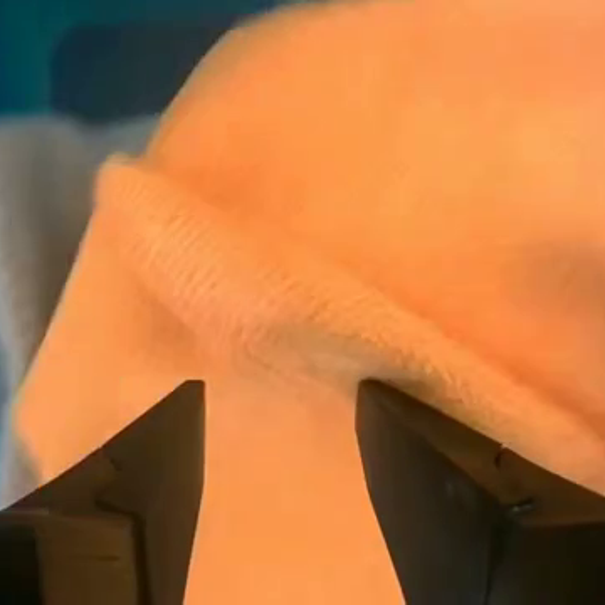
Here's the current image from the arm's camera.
The fingertips lie closer to one of the pale towel at pixel (9, 219) and the orange towel at pixel (412, 200): the orange towel.
